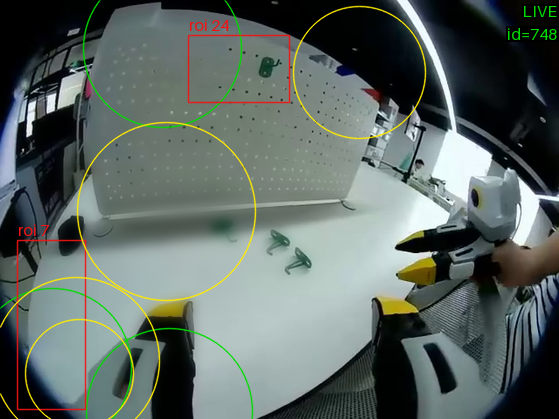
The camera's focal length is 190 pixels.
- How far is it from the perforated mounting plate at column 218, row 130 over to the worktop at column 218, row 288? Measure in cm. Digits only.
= 26.4
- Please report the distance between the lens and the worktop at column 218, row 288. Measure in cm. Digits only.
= 23.0
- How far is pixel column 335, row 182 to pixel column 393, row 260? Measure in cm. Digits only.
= 28.7
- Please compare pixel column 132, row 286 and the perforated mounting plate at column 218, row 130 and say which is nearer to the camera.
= pixel column 132, row 286
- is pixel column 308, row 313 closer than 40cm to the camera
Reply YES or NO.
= YES
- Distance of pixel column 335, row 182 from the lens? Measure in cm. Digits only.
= 54.4
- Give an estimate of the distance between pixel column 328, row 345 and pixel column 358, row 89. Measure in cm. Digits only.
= 56.3
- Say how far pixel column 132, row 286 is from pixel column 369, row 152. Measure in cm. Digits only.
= 446.4
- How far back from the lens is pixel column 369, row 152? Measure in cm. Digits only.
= 372.8
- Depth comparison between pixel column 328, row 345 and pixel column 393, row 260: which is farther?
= pixel column 393, row 260
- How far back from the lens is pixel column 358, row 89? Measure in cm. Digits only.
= 38.5
